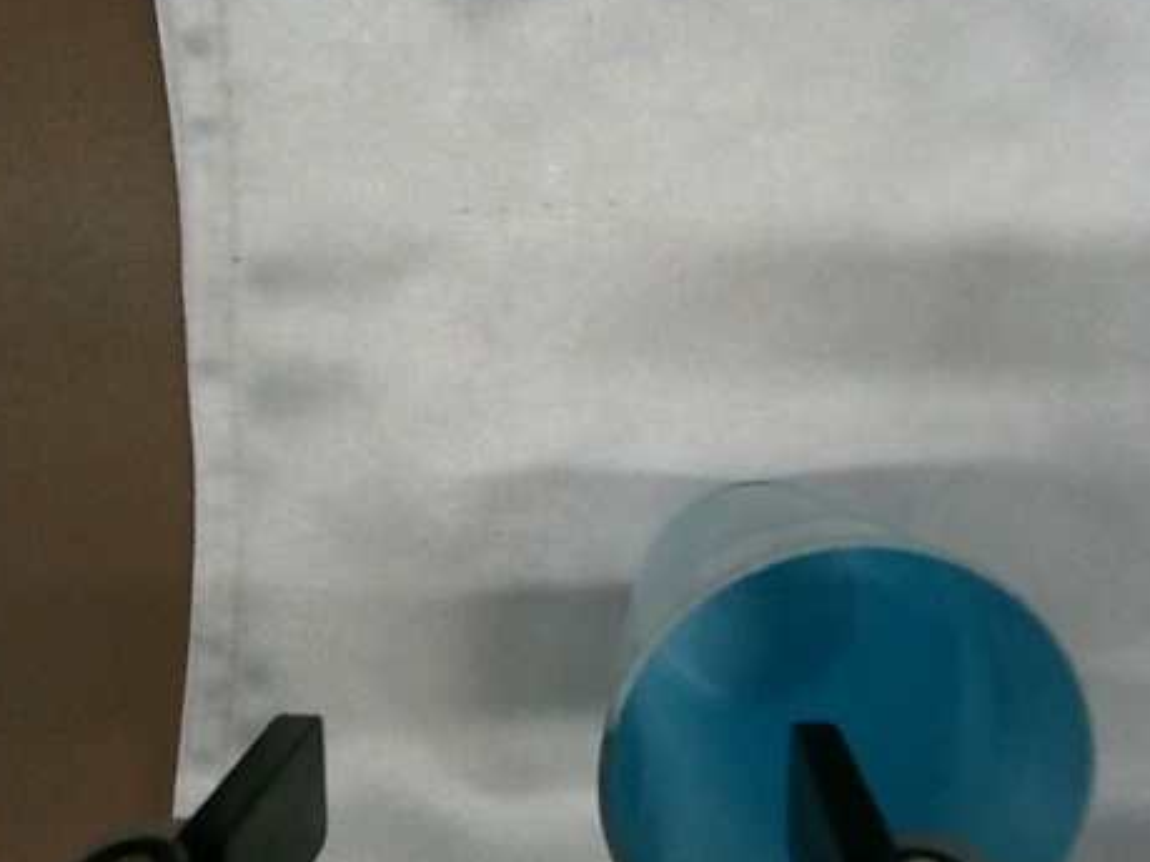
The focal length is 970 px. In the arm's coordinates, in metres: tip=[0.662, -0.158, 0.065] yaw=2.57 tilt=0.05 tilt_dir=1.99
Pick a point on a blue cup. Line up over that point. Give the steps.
Blue cup: at (785, 615)
Going straight down, the gripper lands at: (561, 653)
Error right in the picture ≈ 0.052 m
Error up in the picture ≈ 0.007 m
Picture right, in the arm's axes = (cos(yaw), sin(yaw)) = (cos(2.57), sin(2.57)) = (-0.841, 0.541)
Picture up, in the arm's axes = (-sin(yaw), cos(yaw)) = (-0.541, -0.841)
Move = error right · picture right + error up · picture up = 0.052 · (-0.841, 0.541) + 0.007 · (-0.541, -0.841) = (-0.048, 0.022) m
Target = tip + move = (0.662, -0.158) + (-0.048, 0.022) = (0.614, -0.136) m
Length of the move = √((-0.048)² + 0.022²) = 0.053 m
Already lined up (within 0.02 m)? 0.053 ≥ 0.02, so no
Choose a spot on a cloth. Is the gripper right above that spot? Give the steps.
Cloth: at (928, 164)
Going straight down, the gripper lands at: (561, 653)
Error right in the picture ≈ 0.084 m
Error up in the picture ≈ 0.110 m
Picture right, in the arm's axes = (cos(yaw), sin(yaw)) = (cos(2.57), sin(2.57)) = (-0.841, 0.541)
Picture up, in the arm's axes = (-sin(yaw), cos(yaw)) = (-0.541, -0.841)
Move = error right · picture right + error up · picture up = 0.084 · (-0.841, 0.541) + 0.110 · (-0.541, -0.841) = (-0.130, -0.047) m
Target = tip + move = (0.662, -0.158) + (-0.130, -0.047) = (0.532, -0.205) m
Length of the move = √((-0.130)² + (-0.047)²) = 0.138 m
Lined up (within 0.02 m)? 0.138 ≥ 0.02, so no
